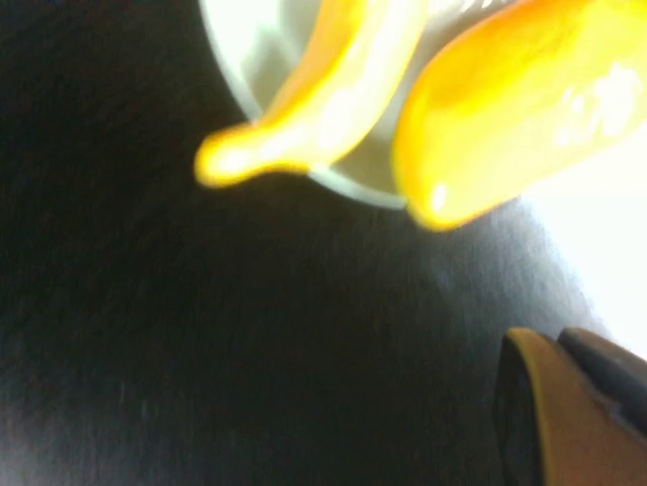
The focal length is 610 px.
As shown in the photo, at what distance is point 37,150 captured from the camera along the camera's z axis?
241 millimetres

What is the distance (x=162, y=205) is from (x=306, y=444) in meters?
0.123

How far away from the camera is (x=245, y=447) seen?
0.270 m

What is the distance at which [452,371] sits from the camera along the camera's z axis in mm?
274

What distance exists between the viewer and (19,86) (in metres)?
0.236

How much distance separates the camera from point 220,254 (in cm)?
25.5

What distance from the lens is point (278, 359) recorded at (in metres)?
0.264

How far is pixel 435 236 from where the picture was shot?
0.857 feet

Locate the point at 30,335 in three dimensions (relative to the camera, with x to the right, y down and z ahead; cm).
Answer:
(-11.8, 3.4, 25.1)

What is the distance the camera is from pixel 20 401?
25.5cm

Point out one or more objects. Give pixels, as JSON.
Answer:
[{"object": "banana", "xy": [324, 100]}]

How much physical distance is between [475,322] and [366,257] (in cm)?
5.8

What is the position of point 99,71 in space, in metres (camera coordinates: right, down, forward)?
(-0.085, -0.069, 0.237)

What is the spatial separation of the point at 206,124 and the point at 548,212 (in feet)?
0.487

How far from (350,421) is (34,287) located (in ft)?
0.475
